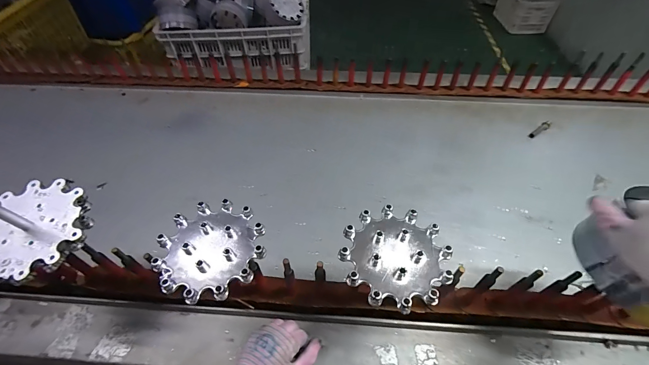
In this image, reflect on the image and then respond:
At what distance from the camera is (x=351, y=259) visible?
412mm

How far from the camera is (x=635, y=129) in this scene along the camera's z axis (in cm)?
87.4

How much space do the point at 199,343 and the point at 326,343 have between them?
0.713 ft

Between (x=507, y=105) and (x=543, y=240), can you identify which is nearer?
(x=543, y=240)

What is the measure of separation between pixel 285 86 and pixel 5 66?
0.963 m

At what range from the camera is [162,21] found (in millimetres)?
1323

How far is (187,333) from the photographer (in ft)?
1.736

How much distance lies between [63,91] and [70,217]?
79.4cm

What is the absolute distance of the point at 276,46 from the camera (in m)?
1.405

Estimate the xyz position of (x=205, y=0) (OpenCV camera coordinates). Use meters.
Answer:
(-0.544, -0.835, 1.403)

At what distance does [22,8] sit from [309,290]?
2085mm

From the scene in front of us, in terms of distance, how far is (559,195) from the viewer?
702mm

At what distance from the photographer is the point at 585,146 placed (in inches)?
32.44

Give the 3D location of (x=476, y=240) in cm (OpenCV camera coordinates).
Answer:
(31.4, 12.1, 63.3)

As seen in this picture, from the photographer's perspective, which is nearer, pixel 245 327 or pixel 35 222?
pixel 35 222

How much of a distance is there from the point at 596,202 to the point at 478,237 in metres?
0.274

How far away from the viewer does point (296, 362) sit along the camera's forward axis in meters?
0.462

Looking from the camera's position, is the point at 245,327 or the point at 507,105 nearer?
the point at 245,327

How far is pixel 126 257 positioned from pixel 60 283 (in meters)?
0.220

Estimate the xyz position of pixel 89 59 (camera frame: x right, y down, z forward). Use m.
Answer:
(-0.759, -0.398, 0.988)

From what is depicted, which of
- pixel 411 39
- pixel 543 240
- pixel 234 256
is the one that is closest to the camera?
pixel 234 256

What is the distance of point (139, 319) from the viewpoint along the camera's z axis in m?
0.548

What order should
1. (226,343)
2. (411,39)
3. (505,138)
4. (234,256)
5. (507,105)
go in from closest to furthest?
(234,256), (226,343), (505,138), (507,105), (411,39)
